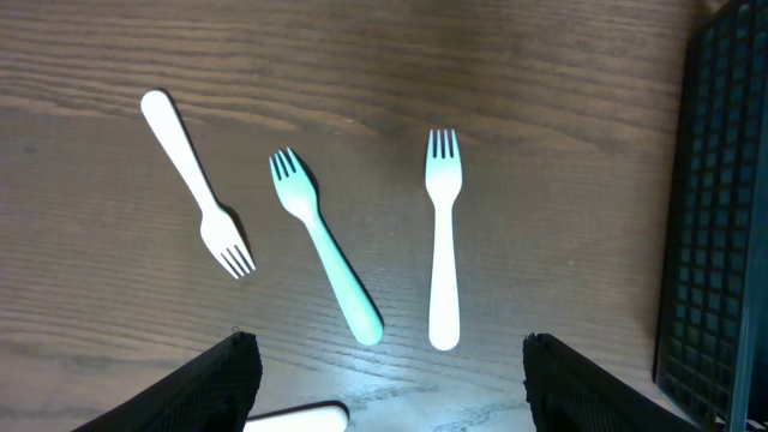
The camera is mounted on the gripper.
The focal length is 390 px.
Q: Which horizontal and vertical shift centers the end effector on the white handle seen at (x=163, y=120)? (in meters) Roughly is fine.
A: 0.17 to the left / 0.01 up
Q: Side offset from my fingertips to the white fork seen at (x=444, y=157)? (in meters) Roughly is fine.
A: 0.04 to the right
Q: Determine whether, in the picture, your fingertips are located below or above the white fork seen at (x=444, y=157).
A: below
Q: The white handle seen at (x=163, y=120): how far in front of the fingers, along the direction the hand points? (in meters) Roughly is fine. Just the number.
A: 0.23
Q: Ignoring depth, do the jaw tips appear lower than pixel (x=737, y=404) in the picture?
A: no
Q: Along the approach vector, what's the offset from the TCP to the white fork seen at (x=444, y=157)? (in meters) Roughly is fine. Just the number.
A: 0.20
